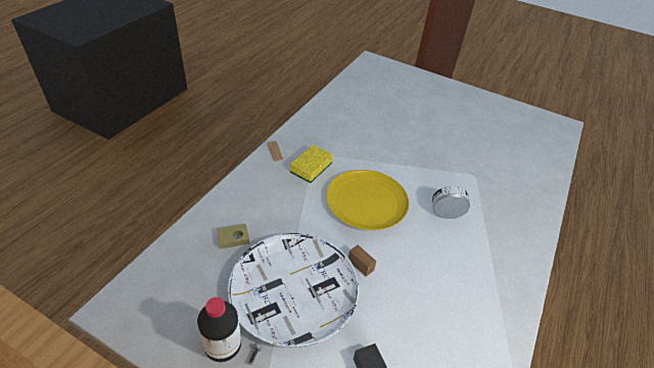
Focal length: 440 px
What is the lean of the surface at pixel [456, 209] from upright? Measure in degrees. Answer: 0
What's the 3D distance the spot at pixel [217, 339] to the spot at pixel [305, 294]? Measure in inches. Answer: 8.4
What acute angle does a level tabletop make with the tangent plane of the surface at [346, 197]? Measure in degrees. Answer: 0
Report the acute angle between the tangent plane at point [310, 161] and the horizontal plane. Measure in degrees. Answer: 0
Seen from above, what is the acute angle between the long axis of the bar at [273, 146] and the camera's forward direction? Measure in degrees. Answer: 23
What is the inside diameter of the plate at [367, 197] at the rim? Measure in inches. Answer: 7.8
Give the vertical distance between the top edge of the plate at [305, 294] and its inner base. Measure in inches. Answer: 0.8
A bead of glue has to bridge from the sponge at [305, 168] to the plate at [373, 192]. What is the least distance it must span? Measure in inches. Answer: 1.8
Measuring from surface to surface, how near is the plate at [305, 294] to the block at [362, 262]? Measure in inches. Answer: 0.4
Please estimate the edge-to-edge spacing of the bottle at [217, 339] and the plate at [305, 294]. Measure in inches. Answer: 0.3
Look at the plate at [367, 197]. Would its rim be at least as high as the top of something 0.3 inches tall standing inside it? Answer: Yes
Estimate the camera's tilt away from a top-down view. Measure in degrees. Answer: 46
